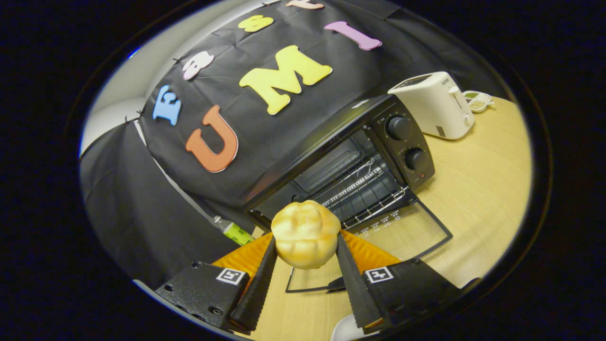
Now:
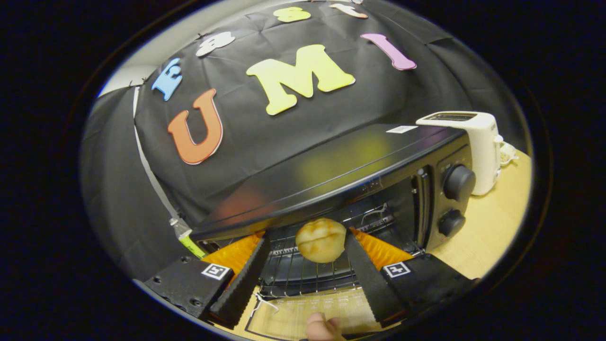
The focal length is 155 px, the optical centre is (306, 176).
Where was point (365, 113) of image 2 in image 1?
[349, 95]
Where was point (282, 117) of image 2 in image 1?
[282, 114]
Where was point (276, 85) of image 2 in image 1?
[269, 90]
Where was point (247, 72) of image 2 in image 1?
[240, 84]
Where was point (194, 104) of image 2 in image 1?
[203, 122]
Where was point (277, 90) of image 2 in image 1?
[271, 94]
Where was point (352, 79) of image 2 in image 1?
[329, 69]
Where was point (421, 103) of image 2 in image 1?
[397, 73]
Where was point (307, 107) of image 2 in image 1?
[300, 101]
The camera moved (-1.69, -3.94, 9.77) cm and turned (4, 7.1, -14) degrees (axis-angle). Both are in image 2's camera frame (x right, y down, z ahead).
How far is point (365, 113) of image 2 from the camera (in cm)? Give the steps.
Same point in image 1: (349, 95)
Lens distortion: too large to triangulate
Depth by eye ≈ 44.2 cm
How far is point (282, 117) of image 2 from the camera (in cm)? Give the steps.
Same point in image 1: (282, 114)
Lens distortion: too large to triangulate
Depth by eye ≈ 47.7 cm
